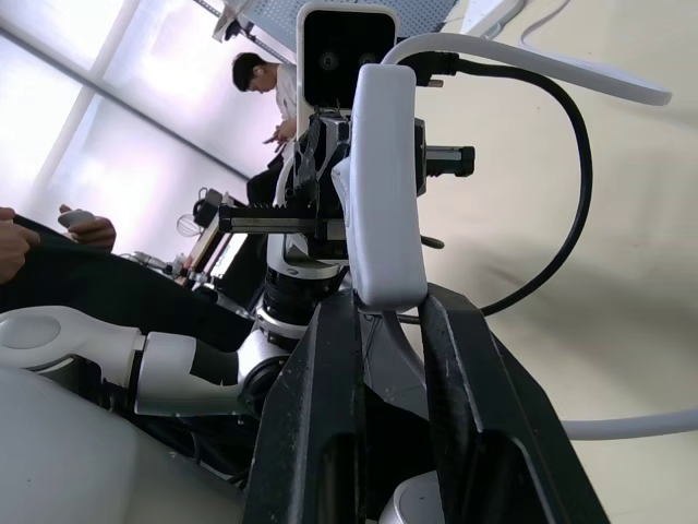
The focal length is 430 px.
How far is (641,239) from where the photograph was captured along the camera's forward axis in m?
0.256

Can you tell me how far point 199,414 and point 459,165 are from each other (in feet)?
0.895

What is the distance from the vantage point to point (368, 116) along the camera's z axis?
9.4cm

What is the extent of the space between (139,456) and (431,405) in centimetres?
23.7

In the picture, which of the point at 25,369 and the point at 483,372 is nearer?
the point at 483,372

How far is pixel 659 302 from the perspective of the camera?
23.2 centimetres

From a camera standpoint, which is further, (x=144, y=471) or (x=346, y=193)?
(x=144, y=471)

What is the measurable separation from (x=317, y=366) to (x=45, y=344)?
0.954 feet

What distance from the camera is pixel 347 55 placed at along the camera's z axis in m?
0.197

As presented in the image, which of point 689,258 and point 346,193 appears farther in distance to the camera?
point 689,258

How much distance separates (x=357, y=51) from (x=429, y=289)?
0.493 feet

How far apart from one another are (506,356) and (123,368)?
0.301 meters

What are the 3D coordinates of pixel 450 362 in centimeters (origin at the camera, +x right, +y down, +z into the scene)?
(1.7, 1.6, 7.0)

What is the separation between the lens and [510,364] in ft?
0.228

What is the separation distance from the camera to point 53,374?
0.271 meters

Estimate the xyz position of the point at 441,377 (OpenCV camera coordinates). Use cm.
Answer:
(1.6, 1.9, 7.3)

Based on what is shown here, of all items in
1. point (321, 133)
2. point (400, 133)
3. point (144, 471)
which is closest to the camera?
point (400, 133)

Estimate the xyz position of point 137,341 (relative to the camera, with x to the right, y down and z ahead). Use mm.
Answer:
(-155, 60, 324)

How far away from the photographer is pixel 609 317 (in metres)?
0.252

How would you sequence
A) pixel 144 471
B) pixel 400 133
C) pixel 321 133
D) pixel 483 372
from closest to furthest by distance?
pixel 483 372 < pixel 400 133 < pixel 321 133 < pixel 144 471

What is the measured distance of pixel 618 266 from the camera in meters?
0.260

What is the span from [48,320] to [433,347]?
31.3cm

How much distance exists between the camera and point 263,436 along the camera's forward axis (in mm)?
62
